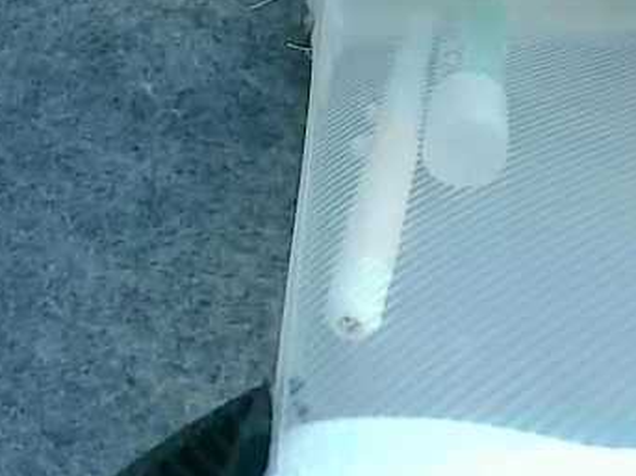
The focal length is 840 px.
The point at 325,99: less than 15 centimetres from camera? No.
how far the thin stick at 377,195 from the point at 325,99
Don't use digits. Five centimetres.
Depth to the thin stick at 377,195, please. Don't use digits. Twenty-five centimetres.
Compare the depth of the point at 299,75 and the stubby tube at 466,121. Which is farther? The point at 299,75.
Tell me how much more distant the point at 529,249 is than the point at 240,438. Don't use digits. Thirteen centimetres.
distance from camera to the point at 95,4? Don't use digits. Thirty-three centimetres.
